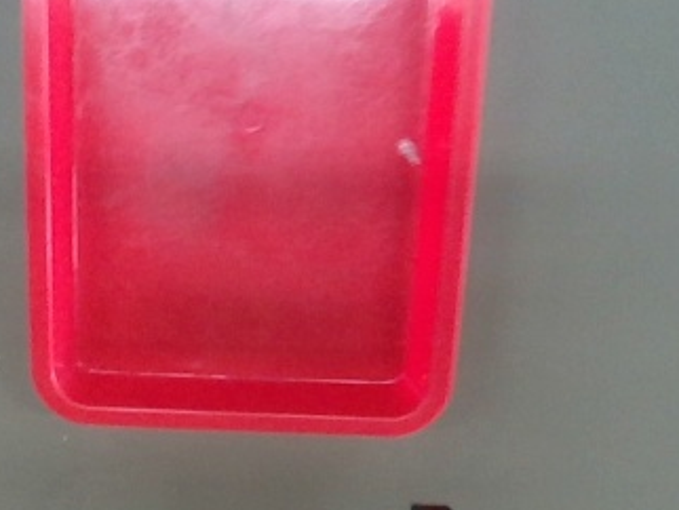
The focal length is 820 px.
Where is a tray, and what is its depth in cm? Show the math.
Location: (260, 159)
Endpoints: (27, 146), (476, 159)
Size in the image = √((476 - 27)² + (159 - 146)²) = 449 px
True size ≈ 26.5 cm
Depth = focal length × true size / size in the image = 820 × 26.5 / 449 = 48.4 cm
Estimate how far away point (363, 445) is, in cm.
55.0
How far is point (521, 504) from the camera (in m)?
0.56
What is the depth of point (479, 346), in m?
0.53
